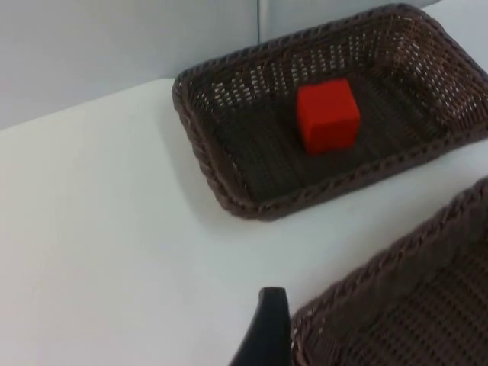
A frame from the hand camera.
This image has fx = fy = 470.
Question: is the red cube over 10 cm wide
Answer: No

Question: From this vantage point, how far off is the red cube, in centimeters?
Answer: 44.6 cm

